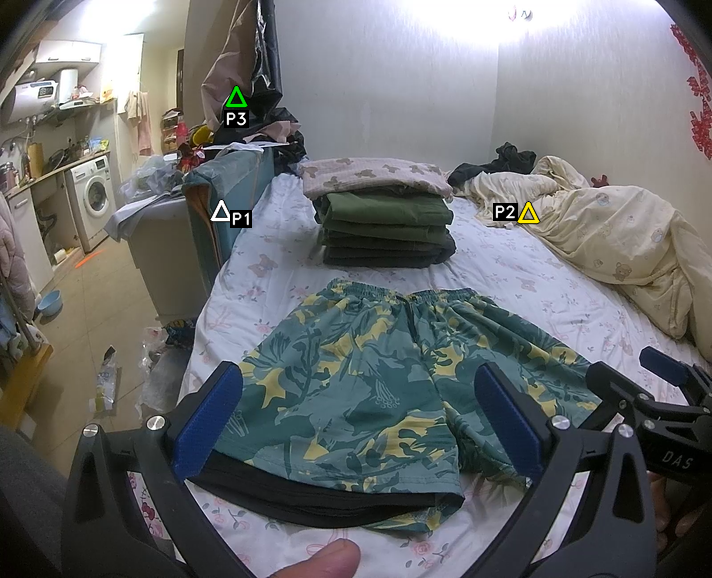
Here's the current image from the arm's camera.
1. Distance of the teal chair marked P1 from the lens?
49.5 centimetres.
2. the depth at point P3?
90.5 centimetres.
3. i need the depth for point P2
86.8 centimetres.
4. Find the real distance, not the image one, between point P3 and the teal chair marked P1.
83.2 centimetres.
